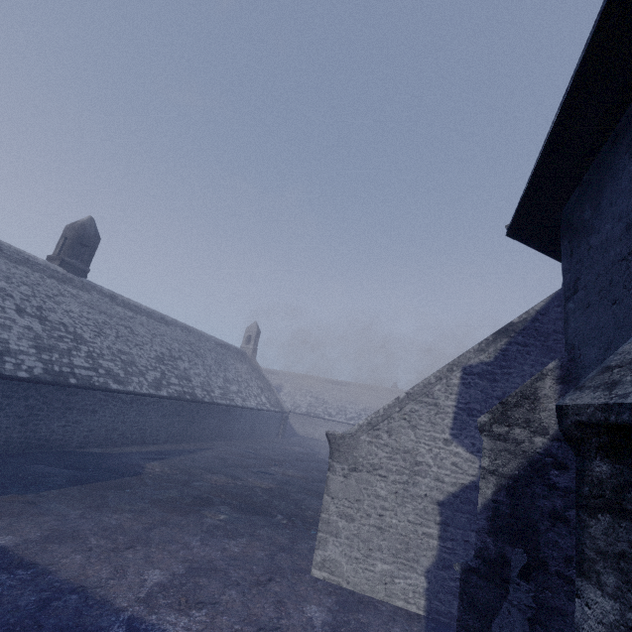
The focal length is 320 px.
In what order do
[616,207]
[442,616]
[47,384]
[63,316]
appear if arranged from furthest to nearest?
[63,316] > [47,384] > [442,616] > [616,207]

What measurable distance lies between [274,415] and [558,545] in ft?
107

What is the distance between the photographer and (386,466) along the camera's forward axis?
7.99 metres

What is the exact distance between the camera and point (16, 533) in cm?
703

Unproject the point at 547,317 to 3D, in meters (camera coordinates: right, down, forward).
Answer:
(5.97, 0.06, 8.21)

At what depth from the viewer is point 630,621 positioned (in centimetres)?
128

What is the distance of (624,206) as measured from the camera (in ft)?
10.6

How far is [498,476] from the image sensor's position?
13.6 ft

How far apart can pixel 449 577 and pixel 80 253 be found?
83.5ft

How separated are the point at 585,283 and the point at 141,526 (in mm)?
11011

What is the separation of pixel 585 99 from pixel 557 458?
156 inches

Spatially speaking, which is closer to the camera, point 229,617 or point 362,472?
point 229,617

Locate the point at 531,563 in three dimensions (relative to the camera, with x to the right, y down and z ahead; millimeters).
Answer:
(2497, 2868, 3687)

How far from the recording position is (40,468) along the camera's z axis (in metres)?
11.3

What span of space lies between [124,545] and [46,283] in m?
16.3

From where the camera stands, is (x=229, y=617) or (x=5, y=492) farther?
(x=5, y=492)

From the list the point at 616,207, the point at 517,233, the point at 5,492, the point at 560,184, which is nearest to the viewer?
the point at 616,207

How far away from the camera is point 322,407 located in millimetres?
46416

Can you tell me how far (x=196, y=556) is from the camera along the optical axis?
24.7 ft

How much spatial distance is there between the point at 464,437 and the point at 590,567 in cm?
695

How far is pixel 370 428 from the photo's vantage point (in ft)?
27.4

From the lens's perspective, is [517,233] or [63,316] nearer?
[517,233]

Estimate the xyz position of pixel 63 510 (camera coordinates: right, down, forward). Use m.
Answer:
(-6.80, 5.23, 8.52)
